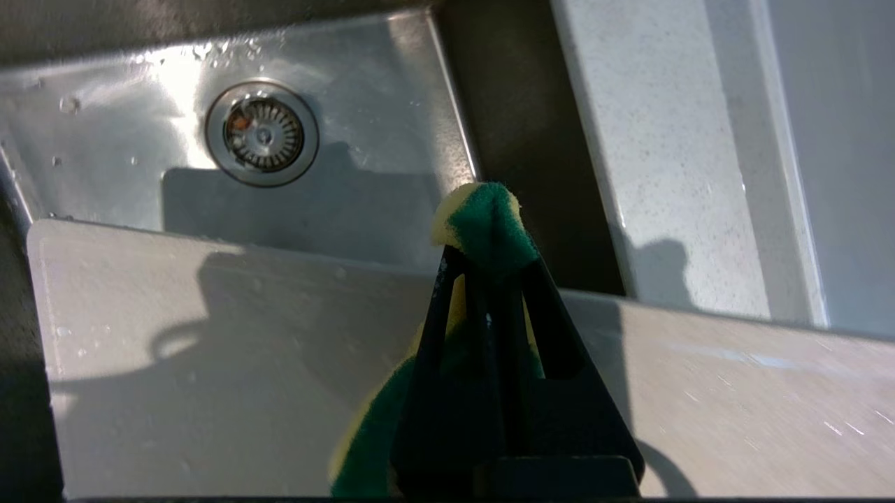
Prompt: How far away from the viewer does the sink drain at pixel (262, 124) sit (centimeters)?
Response: 53.0

Prompt: To pick up the sink drain at pixel (262, 124), how wide is it across (centimeters)?
Response: 12.3

